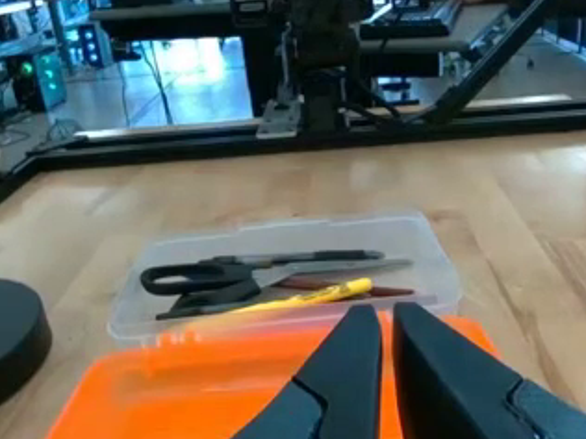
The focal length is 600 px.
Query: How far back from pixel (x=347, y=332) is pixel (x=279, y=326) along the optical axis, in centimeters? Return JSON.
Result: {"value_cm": 26.1}
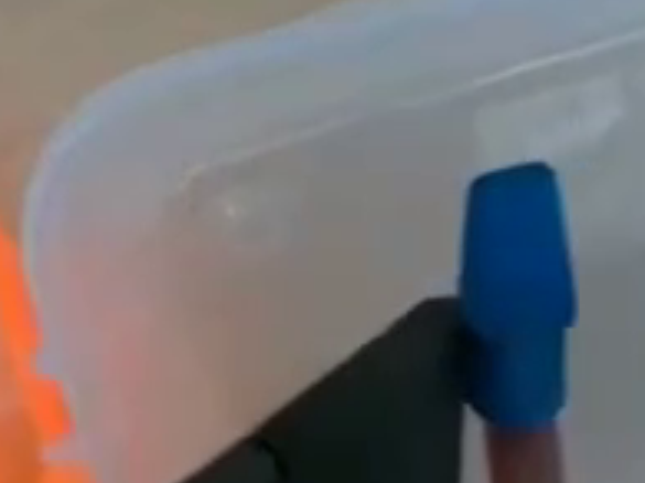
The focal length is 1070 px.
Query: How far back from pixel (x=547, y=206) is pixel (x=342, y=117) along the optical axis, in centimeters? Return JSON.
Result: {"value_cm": 4.0}
